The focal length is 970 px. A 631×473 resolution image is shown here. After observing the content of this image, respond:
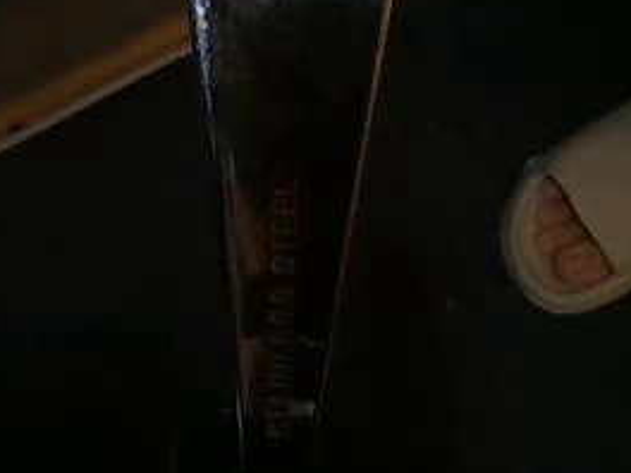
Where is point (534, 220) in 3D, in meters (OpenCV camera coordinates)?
(0.151, -0.011, 0.704)

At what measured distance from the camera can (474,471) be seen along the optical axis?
671mm

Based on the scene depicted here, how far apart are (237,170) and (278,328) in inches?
0.53

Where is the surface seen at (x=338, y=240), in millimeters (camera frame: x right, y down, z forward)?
(2, 0, 75)

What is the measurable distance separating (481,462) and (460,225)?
0.17 metres

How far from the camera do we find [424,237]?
0.71 meters

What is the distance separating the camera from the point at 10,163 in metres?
0.73

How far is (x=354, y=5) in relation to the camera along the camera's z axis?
71 mm

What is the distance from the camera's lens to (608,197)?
0.68 metres

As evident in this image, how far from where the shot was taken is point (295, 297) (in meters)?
0.08

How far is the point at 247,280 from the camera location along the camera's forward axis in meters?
0.07

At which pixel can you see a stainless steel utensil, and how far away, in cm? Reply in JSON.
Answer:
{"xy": [297, 25], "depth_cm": 7.1}

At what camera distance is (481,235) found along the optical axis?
28.07 inches
